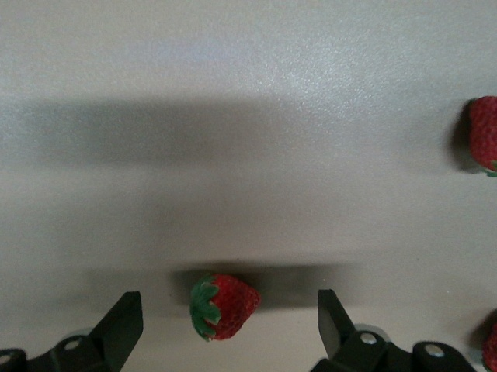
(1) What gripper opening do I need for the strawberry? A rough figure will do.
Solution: 3cm
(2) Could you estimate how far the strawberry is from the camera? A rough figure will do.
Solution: 14cm
